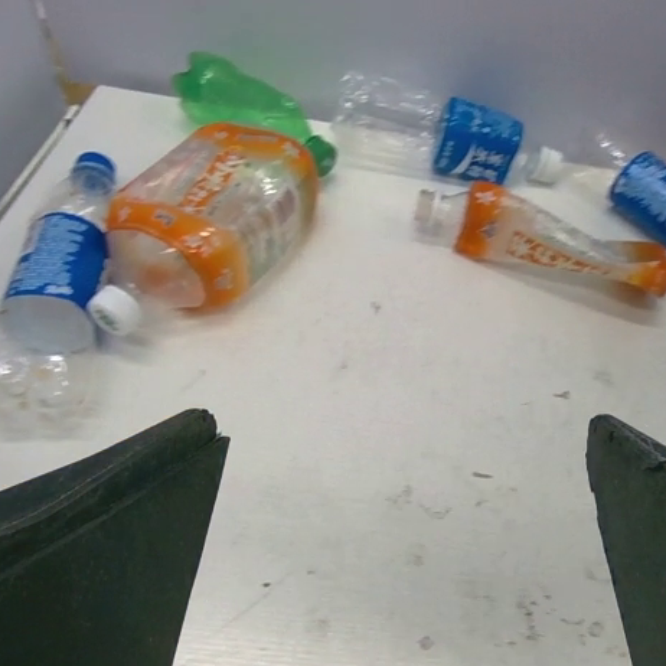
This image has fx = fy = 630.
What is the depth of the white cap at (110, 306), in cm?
37.6
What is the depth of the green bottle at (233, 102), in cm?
56.6
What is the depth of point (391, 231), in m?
0.533
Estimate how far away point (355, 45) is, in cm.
54.3
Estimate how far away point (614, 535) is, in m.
0.126
